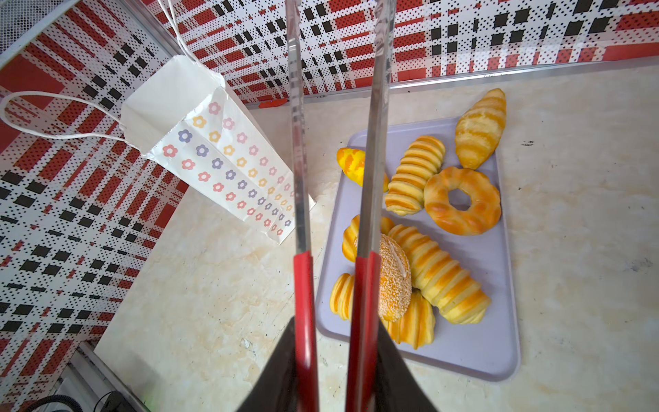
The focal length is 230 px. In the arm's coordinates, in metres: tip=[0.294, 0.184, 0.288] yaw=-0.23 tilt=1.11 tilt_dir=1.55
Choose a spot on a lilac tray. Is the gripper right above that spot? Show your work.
Lilac tray: at (477, 351)
Going straight down, the gripper lands at: (331, 333)
Error right in the image ≈ 0.080 m
Error up in the image ≈ 0.004 m
Image right, in the arm's axes = (cos(yaw), sin(yaw)) = (cos(-0.23), sin(-0.23)) = (0.974, -0.228)
Image up, in the arm's axes = (-sin(yaw), cos(yaw)) = (0.228, 0.974)
Move = error right × image right + error up × image up = 0.080 × (0.974, -0.228) + 0.004 × (0.228, 0.974) = (0.079, -0.014) m
Target = tip + move = (0.294, 0.184) + (0.079, -0.014) = (0.373, 0.170) m
Length of the move = √(0.079² + (-0.014)²) = 0.080 m
Lined up (within 0.02 m)? 0.080 ≥ 0.02, so no
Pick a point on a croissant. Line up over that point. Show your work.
Croissant: at (481, 123)
Going straight down, the gripper lands at: (331, 333)
Error right in the image ≈ 0.167 m
Error up in the image ≈ 0.277 m
Image right, in the arm's axes = (cos(yaw), sin(yaw)) = (cos(-0.23), sin(-0.23)) = (0.974, -0.228)
Image up, in the arm's axes = (-sin(yaw), cos(yaw)) = (0.228, 0.974)
Move = error right × image right + error up × image up = 0.167 × (0.974, -0.228) + 0.277 × (0.228, 0.974) = (0.226, 0.232) m
Target = tip + move = (0.294, 0.184) + (0.226, 0.232) = (0.520, 0.416) m
Length of the move = √(0.226² + 0.232²) = 0.324 m
Lined up already (within 0.02 m)? 0.324 ≥ 0.02, so no
